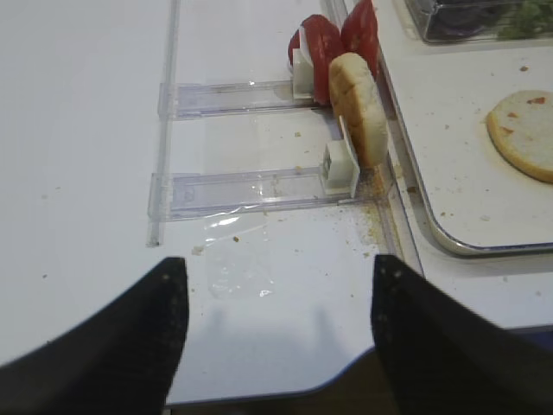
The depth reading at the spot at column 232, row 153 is 349 millimetres.
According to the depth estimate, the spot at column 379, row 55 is 398 millimetres from the camera.
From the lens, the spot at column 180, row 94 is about 387 millimetres away.
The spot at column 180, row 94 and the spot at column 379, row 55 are 189 millimetres apart.
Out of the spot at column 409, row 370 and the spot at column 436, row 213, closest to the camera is the spot at column 409, row 370.
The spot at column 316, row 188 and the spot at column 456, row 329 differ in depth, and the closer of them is the spot at column 456, row 329.
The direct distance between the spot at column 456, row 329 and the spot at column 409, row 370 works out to 22 millimetres.
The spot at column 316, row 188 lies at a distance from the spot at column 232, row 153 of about 77 millimetres.
